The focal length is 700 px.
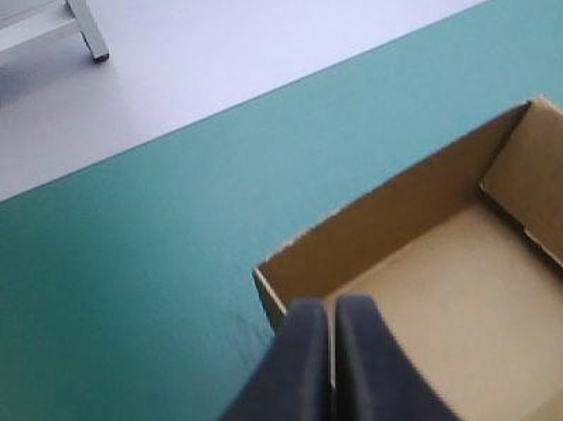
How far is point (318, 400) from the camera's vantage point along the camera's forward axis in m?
0.091

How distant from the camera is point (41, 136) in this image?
1480 mm

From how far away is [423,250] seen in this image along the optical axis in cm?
62.8

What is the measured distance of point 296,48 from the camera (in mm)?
1508

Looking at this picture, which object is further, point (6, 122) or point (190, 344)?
point (6, 122)

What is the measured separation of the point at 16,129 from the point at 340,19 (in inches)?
28.95

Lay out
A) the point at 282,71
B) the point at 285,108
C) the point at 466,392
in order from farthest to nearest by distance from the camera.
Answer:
the point at 282,71 > the point at 285,108 > the point at 466,392

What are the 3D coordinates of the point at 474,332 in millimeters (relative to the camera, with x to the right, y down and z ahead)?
(158, 100, 572)

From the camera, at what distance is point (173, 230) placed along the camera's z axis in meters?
0.694

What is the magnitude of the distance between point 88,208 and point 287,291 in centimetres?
26.5

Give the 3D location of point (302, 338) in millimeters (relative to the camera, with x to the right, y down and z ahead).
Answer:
(3, 18, 101)

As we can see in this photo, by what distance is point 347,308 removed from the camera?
11.3cm

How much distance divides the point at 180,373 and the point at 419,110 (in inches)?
14.23

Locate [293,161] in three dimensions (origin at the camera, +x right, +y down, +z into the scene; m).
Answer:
(0.012, -0.051, 0.722)

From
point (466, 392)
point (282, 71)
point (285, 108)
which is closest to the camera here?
point (466, 392)

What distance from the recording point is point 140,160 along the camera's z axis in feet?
2.499

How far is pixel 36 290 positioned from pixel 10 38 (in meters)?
0.913

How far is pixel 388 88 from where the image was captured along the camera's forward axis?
76.5cm

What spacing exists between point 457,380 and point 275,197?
252mm

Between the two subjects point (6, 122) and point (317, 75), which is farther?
point (6, 122)

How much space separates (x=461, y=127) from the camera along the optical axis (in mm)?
710

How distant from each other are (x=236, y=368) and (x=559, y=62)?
1.549 feet
